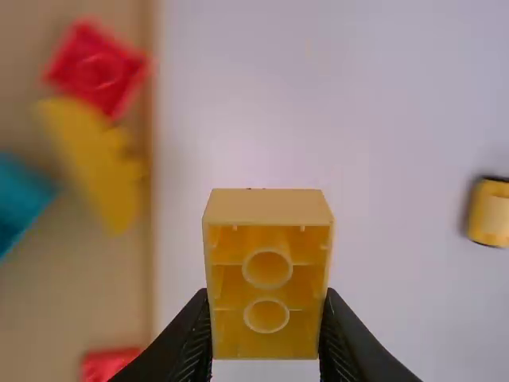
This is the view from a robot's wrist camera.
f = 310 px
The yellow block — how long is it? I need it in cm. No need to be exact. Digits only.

5

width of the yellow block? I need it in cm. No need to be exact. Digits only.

3

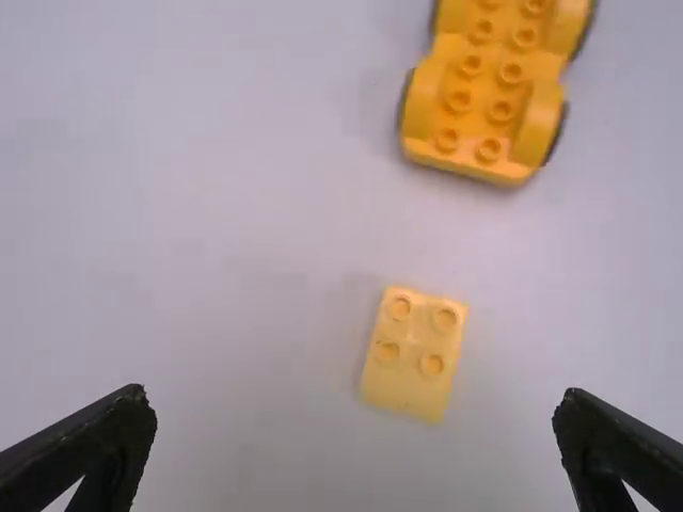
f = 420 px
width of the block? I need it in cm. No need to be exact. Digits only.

3

